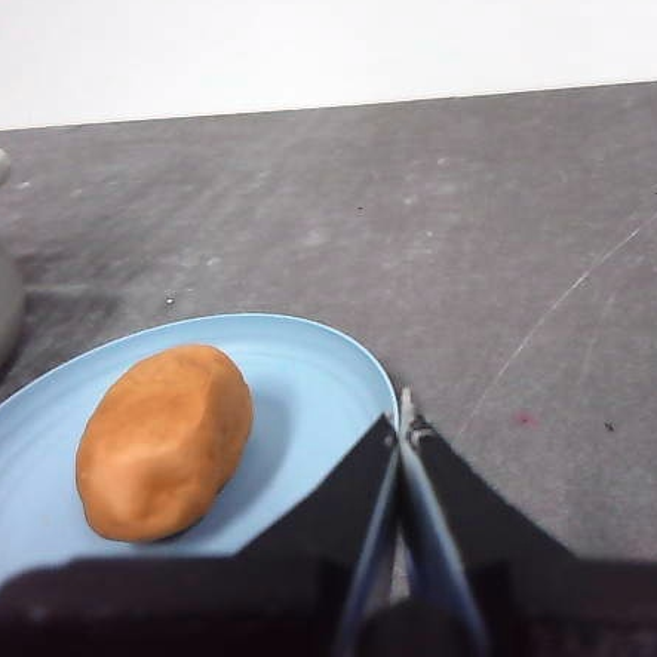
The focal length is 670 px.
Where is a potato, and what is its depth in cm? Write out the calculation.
Position in the image: (163, 438)
Opposite edges: (100, 534), (223, 354)
Size in the image = √((223 - 100)² + (534 - 354)²) = 218 px
Real size ≈ 8.3 cm
Depth = focal length × real size / size in the image = 670 × 8.3 / 218 = 25.5 cm
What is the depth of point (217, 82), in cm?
79.7
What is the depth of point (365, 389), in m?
0.32
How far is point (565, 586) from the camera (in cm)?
5.5
